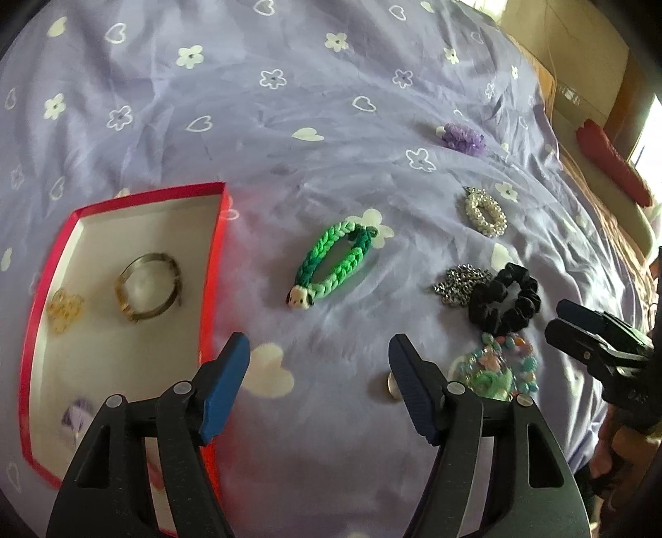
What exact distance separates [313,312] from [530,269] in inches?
9.71

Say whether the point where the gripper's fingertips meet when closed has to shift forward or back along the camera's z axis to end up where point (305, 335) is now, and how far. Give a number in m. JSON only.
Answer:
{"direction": "forward", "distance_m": 0.040}

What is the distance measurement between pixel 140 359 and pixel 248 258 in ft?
0.395

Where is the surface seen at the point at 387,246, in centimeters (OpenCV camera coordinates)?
(5.8, -2.2, 21.1)

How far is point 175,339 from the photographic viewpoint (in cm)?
16.0

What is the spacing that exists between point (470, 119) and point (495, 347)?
505 mm

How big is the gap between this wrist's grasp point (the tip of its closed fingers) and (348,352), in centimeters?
4.4

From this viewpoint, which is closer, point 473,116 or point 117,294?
point 117,294

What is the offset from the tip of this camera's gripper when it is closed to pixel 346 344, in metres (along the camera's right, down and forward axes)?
(0.019, 0.014, 0.038)

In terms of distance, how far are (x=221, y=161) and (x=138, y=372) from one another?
0.736 feet

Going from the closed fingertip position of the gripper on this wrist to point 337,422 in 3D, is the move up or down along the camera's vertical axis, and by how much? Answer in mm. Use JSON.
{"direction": "down", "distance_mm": 58}

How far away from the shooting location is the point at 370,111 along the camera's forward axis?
0.329 meters

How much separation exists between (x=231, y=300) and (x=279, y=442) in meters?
0.105

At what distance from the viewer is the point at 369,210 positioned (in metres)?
0.229

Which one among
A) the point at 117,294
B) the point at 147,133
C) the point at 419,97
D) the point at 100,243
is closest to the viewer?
the point at 117,294

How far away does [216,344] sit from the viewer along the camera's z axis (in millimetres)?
162

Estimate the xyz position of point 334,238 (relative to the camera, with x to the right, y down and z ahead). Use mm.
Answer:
(12, -27, 201)

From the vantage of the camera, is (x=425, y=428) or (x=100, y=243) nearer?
(x=425, y=428)

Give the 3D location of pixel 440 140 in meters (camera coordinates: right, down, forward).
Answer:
(0.192, -0.210, 0.332)

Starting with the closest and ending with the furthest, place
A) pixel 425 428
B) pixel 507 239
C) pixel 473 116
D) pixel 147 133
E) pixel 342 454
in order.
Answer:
1. pixel 425 428
2. pixel 342 454
3. pixel 507 239
4. pixel 147 133
5. pixel 473 116

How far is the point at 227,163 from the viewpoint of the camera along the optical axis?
0.814 ft

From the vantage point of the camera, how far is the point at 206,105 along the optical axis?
0.281 m

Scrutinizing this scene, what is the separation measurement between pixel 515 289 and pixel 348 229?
170mm

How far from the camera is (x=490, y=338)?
0.167 meters

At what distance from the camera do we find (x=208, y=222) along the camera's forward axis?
216 mm

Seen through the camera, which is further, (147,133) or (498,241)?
(147,133)

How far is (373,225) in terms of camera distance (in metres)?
0.221
